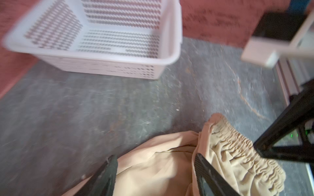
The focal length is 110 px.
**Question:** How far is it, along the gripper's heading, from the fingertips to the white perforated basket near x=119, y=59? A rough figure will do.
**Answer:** 15 centimeters

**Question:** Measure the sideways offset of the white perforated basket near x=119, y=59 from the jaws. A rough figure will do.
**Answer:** 6 centimeters to the left

